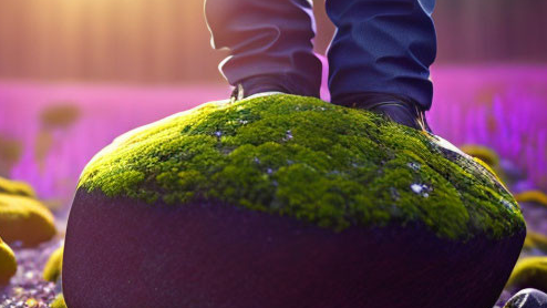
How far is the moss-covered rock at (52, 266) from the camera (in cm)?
294.1
